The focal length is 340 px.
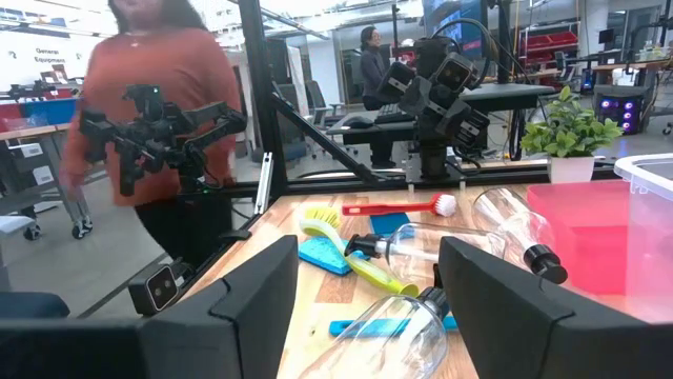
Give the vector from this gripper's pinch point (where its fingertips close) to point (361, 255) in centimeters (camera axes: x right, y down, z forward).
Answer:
(2.1, 6.5, 33.2)

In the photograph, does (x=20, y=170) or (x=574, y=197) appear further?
(x=20, y=170)

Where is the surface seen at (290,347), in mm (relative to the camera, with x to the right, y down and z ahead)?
(-45, 156, 336)

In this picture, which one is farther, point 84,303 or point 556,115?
point 84,303

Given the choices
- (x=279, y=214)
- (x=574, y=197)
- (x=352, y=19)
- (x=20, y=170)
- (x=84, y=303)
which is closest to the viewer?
(x=574, y=197)

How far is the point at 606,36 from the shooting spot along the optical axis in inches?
152.11

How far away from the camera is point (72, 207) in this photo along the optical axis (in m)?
2.945

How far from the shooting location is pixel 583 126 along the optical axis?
61.0 cm

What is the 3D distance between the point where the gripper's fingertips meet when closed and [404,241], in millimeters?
308

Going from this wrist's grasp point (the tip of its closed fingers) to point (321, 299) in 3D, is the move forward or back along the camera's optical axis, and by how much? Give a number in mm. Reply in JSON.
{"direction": "forward", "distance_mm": 292}

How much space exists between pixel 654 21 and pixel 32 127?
593.6 centimetres

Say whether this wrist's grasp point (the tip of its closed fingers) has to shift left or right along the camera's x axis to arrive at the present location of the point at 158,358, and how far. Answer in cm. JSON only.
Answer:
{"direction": "left", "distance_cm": 3.0}

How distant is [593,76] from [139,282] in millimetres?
5120

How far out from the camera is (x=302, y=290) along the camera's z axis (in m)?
0.425

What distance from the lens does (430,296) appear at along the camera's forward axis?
1.041 feet

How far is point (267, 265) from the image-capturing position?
0.268 feet

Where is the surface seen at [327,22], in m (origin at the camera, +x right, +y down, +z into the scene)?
(-0.109, -2.027, 4.115)

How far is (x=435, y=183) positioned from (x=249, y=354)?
705 mm

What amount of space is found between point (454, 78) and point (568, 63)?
4536 millimetres

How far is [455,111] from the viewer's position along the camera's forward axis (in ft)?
1.820

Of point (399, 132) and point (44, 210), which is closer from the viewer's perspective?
point (399, 132)

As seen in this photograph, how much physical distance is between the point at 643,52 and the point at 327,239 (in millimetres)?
4982

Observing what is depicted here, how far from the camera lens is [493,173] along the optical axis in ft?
2.438

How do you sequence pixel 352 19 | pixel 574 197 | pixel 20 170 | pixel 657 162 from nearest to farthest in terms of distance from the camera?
1. pixel 657 162
2. pixel 574 197
3. pixel 20 170
4. pixel 352 19

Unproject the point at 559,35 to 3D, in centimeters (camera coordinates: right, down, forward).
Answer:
(262.8, -182.1, 397.4)

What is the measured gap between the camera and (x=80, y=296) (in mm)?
1999

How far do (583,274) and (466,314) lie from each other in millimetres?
371
